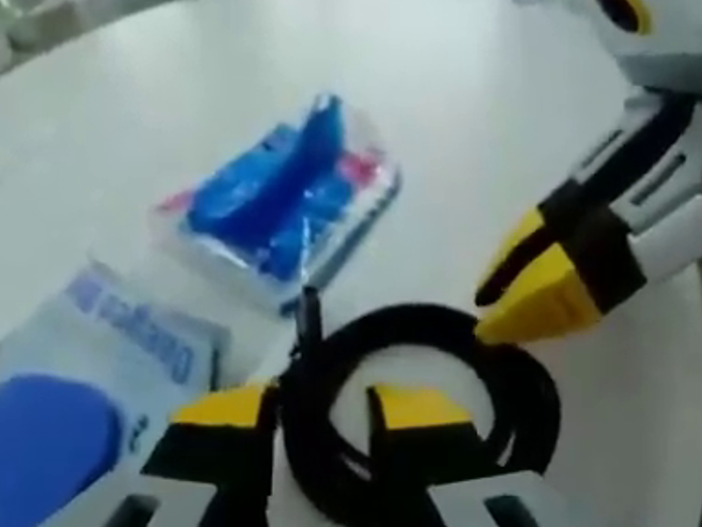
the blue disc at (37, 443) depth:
4.4 in
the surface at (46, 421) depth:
4.7 in
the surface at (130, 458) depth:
4.8 in
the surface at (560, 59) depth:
20.4 in
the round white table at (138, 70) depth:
16.8 in
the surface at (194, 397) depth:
5.7 in
